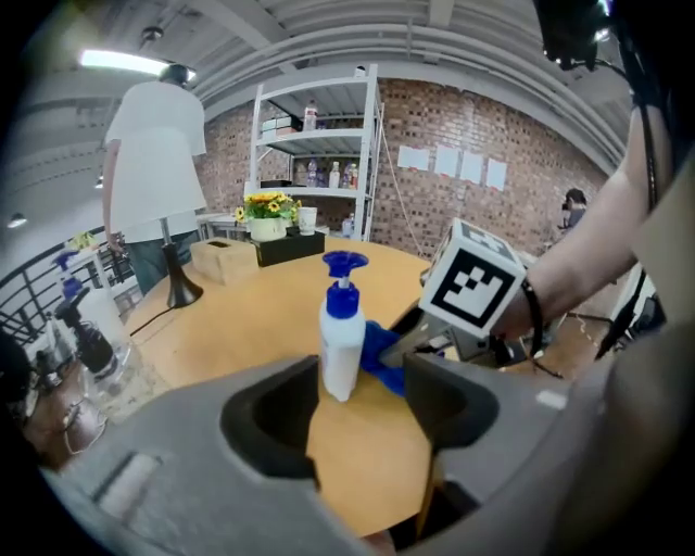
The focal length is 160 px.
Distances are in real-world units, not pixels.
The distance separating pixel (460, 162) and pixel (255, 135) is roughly 1.823 m.
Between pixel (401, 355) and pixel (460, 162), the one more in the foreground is pixel (401, 355).
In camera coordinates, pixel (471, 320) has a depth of 0.108 m.
